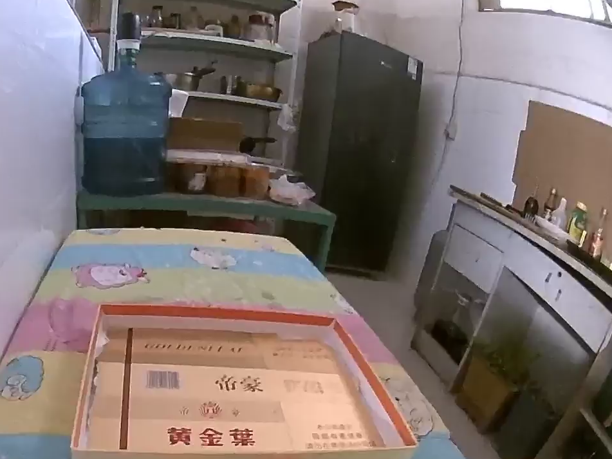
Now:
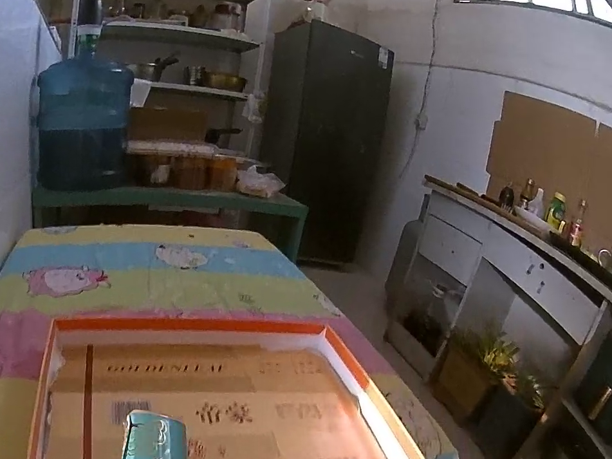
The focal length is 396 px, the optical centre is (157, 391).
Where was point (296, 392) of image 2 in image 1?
[304, 371]
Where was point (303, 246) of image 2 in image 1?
[332, 253]
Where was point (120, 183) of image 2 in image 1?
[160, 190]
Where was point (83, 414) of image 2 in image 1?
[123, 380]
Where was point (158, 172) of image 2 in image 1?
[195, 180]
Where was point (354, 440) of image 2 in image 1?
[351, 412]
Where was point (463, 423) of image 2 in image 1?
[484, 431]
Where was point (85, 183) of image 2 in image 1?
[126, 188]
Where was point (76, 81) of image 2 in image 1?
[118, 92]
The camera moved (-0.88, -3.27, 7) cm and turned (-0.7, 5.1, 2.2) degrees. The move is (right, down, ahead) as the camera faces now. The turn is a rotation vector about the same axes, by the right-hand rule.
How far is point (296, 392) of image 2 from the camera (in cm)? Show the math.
Match in image 1: (304, 371)
Lens distortion: too large to triangulate
Estimated depth ≈ 35.7 cm
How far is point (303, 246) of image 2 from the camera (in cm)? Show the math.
Match in image 1: (332, 253)
Lens distortion: too large to triangulate
Estimated depth ≈ 206.8 cm
